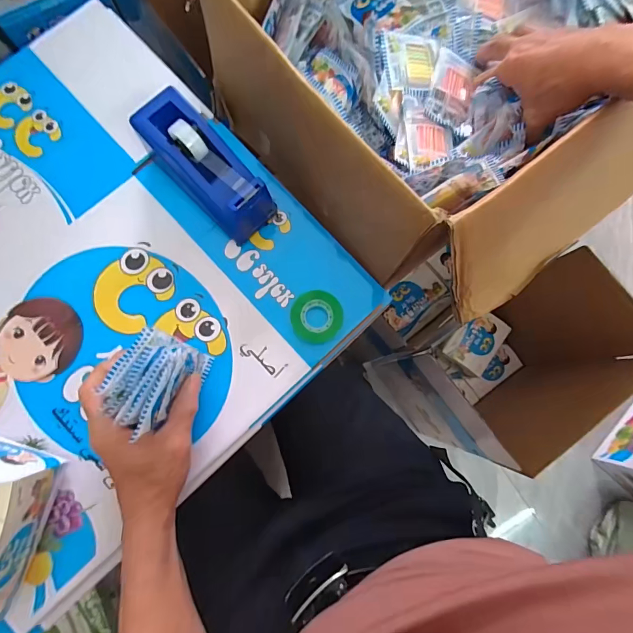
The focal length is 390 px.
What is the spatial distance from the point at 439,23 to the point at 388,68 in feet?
0.359

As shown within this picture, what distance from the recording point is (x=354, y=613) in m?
0.303

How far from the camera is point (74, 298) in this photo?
411 mm

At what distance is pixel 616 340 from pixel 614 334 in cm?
1.2

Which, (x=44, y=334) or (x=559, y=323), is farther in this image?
(x=559, y=323)

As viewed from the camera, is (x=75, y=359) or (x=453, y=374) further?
(x=453, y=374)

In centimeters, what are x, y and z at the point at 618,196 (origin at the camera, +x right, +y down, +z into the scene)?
(35.1, -14.0, 45.0)

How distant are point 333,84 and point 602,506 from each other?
1189 millimetres

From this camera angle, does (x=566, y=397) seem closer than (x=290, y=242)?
No

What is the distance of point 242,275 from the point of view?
16.87 inches

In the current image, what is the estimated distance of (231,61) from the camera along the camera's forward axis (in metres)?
0.414

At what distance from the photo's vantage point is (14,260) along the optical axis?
0.436m

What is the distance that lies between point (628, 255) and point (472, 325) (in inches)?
24.31

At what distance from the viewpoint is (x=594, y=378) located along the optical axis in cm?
70.8

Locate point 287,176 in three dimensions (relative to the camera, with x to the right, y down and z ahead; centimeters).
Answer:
(-3.5, -16.9, 46.8)

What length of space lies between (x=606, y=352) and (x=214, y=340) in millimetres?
676

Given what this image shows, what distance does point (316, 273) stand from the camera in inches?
17.39

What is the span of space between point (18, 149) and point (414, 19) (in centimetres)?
48.8

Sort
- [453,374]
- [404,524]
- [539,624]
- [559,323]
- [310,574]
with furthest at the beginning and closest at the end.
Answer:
[453,374] → [559,323] → [404,524] → [310,574] → [539,624]

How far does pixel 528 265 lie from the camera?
43.3cm

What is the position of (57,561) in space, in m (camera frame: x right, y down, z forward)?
(-0.248, 0.235, 0.371)

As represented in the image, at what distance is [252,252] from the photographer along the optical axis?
43.3 centimetres

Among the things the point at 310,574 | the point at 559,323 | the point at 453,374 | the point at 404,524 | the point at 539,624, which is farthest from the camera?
the point at 453,374
